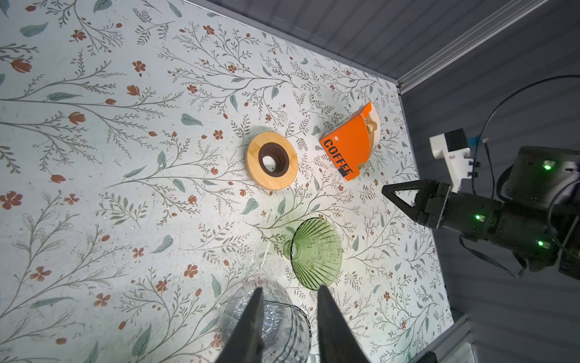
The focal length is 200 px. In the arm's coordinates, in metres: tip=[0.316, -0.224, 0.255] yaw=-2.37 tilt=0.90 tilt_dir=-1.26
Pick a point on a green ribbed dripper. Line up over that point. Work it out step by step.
Green ribbed dripper: pixel (315, 246)
Spot straight below the gripper: (204, 268)
Offset right in the picture ≈ 0.165 m
Offset up in the picture ≈ 0.029 m
Picture right, in the arm's axes = (cos(yaw), sin(yaw)) = (cos(-2.37), sin(-2.37)) = (-0.717, -0.697)
Picture up, in the arm's axes = (-sin(yaw), cos(yaw)) = (0.697, -0.717)
Move = offset right · picture right + offset up · picture up = 0.165 · (-0.717, -0.697) + 0.029 · (0.697, -0.717) = (-0.098, -0.136) m
Goal = tip + move = (0.316, -0.224) + (-0.098, -0.136) = (0.218, -0.360) m
Length of the move = √((-0.098)² + (-0.136)²) = 0.168 m
Lined up before moving (within 0.02 m)? 0.168 ≥ 0.02, so no
